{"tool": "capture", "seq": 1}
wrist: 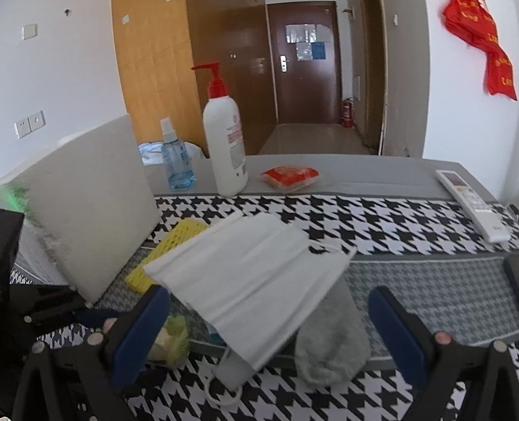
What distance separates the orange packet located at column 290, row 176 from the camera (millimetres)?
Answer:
Roughly 346 mm from the viewpoint.
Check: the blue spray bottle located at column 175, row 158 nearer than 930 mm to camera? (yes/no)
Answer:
yes
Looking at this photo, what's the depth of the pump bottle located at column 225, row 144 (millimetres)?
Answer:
Around 319 mm.
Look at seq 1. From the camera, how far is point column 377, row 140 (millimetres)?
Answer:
Looks like 2451 mm.
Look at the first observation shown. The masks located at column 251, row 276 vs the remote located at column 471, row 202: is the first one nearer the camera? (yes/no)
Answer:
yes
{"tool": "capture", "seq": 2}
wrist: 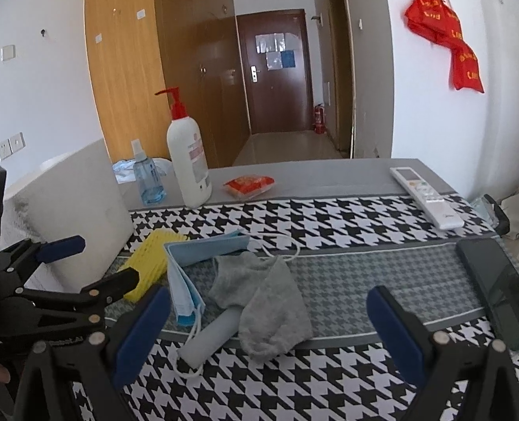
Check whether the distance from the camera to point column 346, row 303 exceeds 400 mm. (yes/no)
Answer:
no
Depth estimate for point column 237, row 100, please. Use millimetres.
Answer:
It's 2977 mm away.
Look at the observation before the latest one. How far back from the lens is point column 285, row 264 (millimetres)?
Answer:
Looks like 192 mm.
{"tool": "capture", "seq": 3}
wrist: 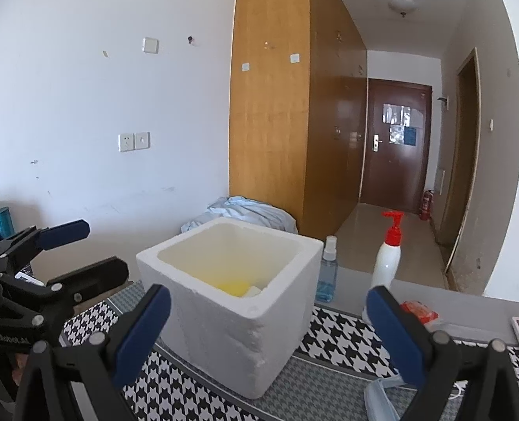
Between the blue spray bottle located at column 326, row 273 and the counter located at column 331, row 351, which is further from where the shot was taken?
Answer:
The blue spray bottle is more distant.
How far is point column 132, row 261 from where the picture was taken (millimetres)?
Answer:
Around 1162 mm.
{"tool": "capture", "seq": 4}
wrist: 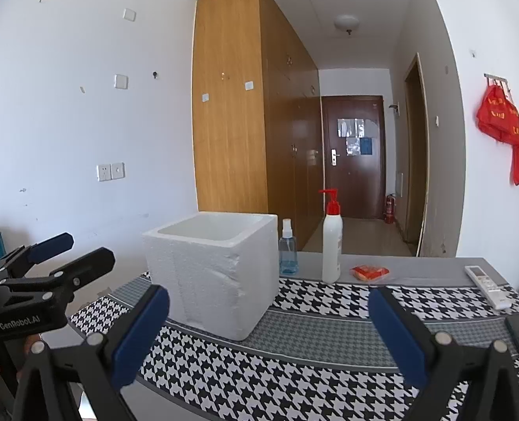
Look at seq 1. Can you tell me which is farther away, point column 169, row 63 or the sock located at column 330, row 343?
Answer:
Point column 169, row 63 is further.
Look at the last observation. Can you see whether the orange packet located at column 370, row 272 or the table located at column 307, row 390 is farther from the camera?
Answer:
The orange packet is the more distant one.
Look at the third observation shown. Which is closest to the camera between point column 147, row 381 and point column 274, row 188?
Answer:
Closer: point column 147, row 381
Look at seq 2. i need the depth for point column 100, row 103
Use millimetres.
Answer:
Depth: 1272 mm.
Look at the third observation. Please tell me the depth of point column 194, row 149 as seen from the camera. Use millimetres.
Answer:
Point column 194, row 149 sits about 1413 mm away.
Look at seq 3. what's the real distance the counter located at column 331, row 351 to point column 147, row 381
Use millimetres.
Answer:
Looks like 275 mm.
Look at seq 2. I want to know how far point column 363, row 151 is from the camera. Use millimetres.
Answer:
Roughly 1714 mm from the viewpoint.
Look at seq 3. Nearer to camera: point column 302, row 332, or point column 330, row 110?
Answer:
Point column 302, row 332 is closer.
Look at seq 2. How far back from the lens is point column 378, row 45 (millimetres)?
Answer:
It's about 1025 mm away.
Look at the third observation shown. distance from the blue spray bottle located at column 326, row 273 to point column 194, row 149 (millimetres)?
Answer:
It comes to 1230 mm.
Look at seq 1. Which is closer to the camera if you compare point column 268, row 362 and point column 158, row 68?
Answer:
Point column 268, row 362 is nearer the lens.
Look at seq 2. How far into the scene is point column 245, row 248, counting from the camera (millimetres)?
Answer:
Looks like 289 mm.
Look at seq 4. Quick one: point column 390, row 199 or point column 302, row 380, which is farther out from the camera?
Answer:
Point column 390, row 199 lies farther out.
